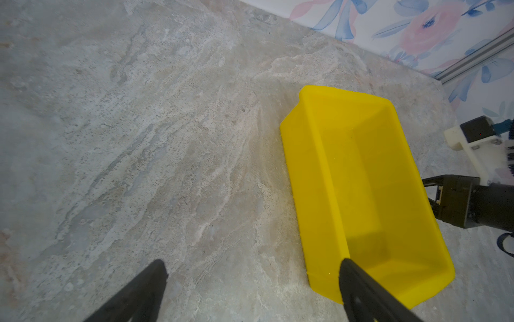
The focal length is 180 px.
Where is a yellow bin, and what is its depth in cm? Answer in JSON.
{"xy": [311, 172], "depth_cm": 20.5}
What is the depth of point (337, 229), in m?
0.174
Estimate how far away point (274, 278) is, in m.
0.211
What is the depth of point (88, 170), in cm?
18.0
